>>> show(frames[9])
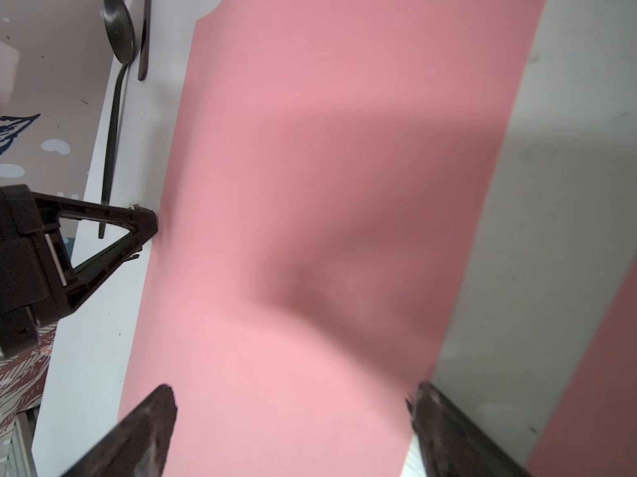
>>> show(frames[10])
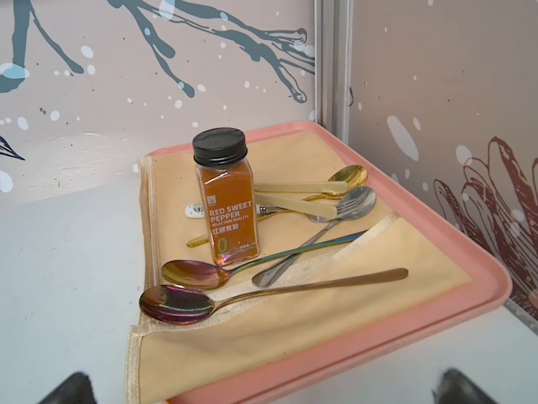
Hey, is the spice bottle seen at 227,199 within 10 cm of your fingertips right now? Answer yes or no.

No.

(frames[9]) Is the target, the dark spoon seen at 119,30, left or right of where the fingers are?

left

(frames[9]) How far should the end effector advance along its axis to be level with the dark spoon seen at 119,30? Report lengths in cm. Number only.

22.9

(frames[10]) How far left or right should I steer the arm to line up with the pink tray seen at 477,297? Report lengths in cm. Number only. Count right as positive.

15.7

